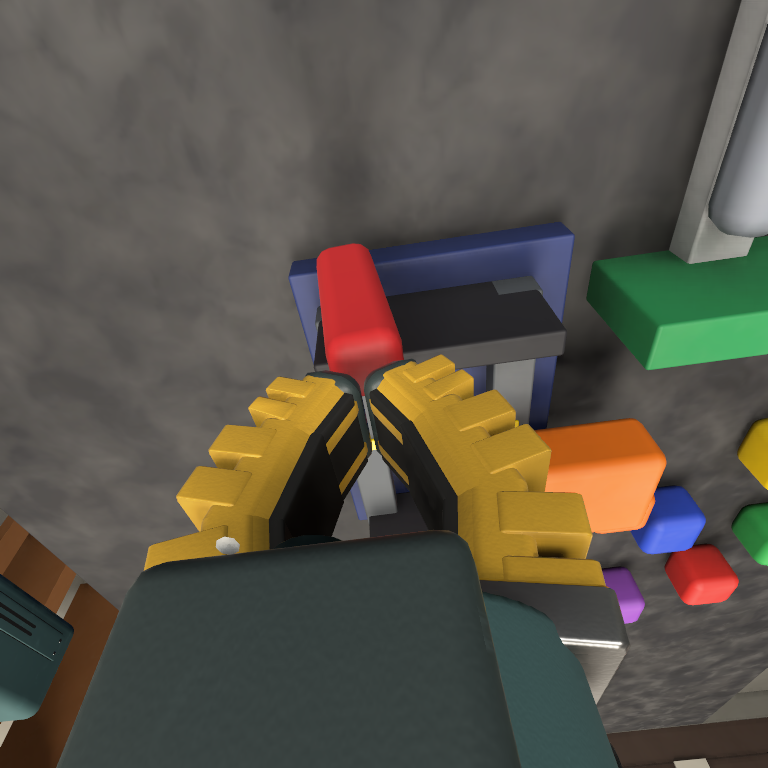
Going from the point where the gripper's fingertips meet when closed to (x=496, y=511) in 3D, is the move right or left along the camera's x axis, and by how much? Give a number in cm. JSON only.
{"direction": "right", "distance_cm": 2.6}

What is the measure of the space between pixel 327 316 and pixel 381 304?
0.070 feet

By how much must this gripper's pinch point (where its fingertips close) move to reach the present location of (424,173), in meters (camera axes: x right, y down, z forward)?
(0.026, -0.125, 0.106)

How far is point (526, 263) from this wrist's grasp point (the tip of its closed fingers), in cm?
16.6

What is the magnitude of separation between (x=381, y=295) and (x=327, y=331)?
3.0 centimetres

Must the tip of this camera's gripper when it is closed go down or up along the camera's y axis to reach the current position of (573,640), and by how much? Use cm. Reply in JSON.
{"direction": "down", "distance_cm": 2.4}

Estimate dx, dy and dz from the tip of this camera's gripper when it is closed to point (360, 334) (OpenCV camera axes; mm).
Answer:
(-4, -30, 24)

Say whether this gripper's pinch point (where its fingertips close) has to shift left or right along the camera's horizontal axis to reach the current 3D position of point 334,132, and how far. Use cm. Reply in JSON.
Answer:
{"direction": "left", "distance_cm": 2.0}

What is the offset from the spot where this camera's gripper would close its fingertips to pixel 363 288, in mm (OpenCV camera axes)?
(-4, -51, 49)

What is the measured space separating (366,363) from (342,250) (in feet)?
0.270

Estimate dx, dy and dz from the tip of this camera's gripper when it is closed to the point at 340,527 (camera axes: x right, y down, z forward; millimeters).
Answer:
(-39, 130, 309)

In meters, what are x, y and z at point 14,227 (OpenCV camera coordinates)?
(-0.203, -0.086, 0.241)

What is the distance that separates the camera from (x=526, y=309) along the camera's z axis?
22.4 centimetres

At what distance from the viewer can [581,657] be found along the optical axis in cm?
6.6

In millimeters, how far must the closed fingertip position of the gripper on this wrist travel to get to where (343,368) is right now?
32

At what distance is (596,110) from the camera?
22.1 centimetres

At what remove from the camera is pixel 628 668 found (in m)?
0.748

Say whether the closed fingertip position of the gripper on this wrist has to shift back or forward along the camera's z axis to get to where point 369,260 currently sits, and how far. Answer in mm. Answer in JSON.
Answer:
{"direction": "forward", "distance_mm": 75}

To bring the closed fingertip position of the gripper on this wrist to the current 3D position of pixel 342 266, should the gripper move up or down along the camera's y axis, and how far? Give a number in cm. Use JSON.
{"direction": "up", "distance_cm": 6.5}

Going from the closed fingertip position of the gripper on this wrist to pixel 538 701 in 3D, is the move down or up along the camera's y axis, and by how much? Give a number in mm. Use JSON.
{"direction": "down", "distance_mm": 25}
